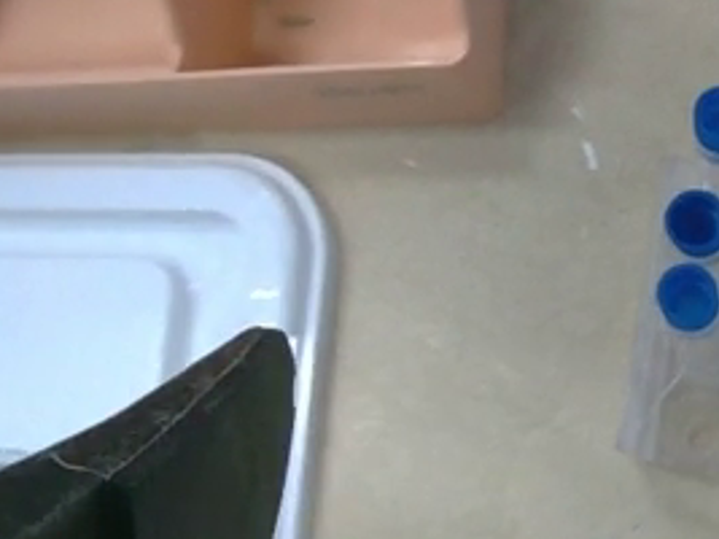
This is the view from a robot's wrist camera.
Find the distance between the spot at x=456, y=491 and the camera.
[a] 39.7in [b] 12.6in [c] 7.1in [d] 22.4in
b
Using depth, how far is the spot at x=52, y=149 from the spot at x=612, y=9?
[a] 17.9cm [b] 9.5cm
a
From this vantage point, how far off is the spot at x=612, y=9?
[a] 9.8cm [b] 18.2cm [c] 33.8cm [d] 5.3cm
c
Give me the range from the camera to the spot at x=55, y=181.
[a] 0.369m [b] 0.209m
a
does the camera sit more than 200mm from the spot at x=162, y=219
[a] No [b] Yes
b
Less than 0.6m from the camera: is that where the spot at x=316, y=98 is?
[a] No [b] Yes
b
